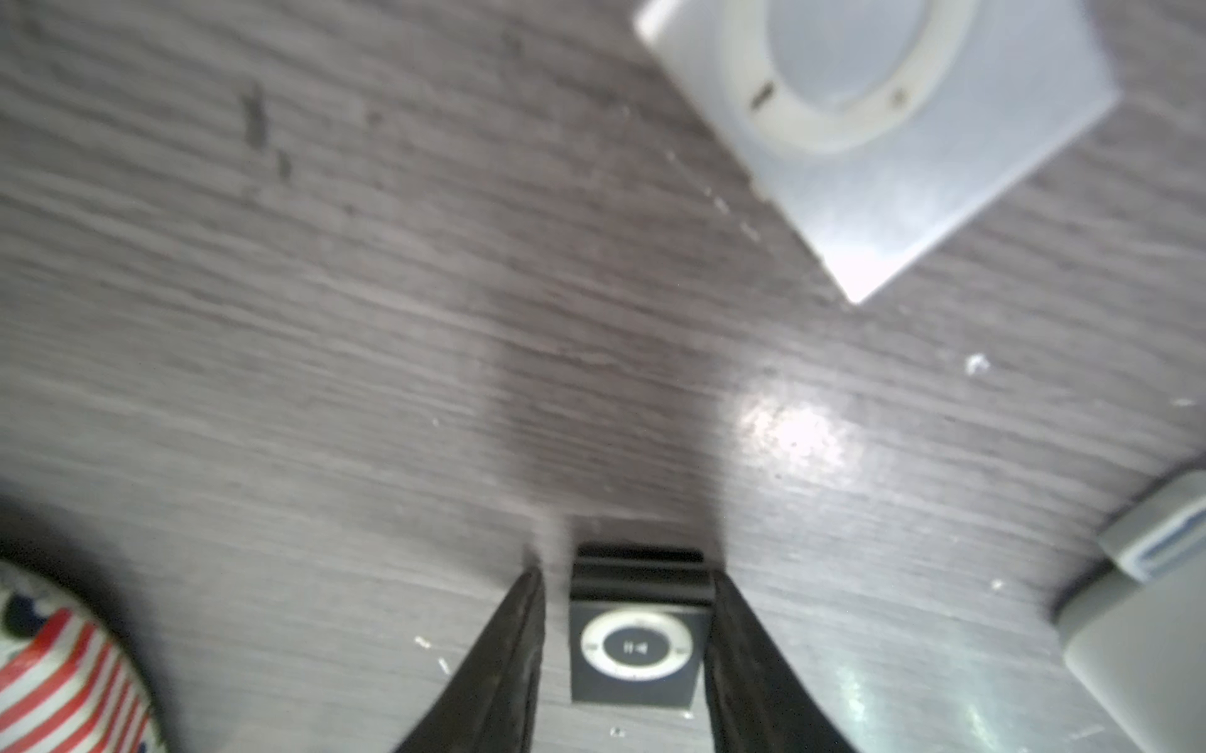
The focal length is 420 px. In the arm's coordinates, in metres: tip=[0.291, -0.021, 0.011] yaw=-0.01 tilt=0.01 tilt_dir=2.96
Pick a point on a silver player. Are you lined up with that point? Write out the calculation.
Silver player: at (882, 143)
Spot straight below the gripper: (614, 600)
Offset right in the image: about 0.029 m
Offset up in the image: about 0.086 m
Image right, in the arm's axes = (cos(yaw), sin(yaw)) = (cos(-0.01), sin(-0.01)) = (1.000, -0.010)
Image up, in the arm's axes = (-sin(yaw), cos(yaw)) = (0.010, 1.000)
Move = offset right * image right + offset up * image up = 0.029 * (1.000, -0.010) + 0.086 * (0.010, 1.000) = (0.030, 0.086) m
Target = tip + move = (0.291, -0.021) + (0.030, 0.086) = (0.321, 0.065) m
Distance to move = sqrt(0.030^2 + 0.086^2) = 0.091 m
Lined up (within 0.02 m)? 0.091 >= 0.02, so no
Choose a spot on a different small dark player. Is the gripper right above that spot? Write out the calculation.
Different small dark player: at (635, 652)
Spot straight below the gripper: (614, 600)
Offset right in the image: about 0.005 m
Offset up in the image: about 0.000 m
Image right, in the arm's axes = (cos(yaw), sin(yaw)) = (cos(-0.01), sin(-0.01)) = (1.000, -0.010)
Image up, in the arm's axes = (-sin(yaw), cos(yaw)) = (0.010, 1.000)
Move = offset right * image right + offset up * image up = 0.005 * (1.000, -0.010) + 0.000 * (0.010, 1.000) = (0.005, 0.000) m
Target = tip + move = (0.291, -0.021) + (0.005, 0.000) = (0.296, -0.021) m
Distance to move = sqrt(0.005^2 + 0.000^2) = 0.005 m
Lined up (within 0.02 m)? 0.005 < 0.02, so yes
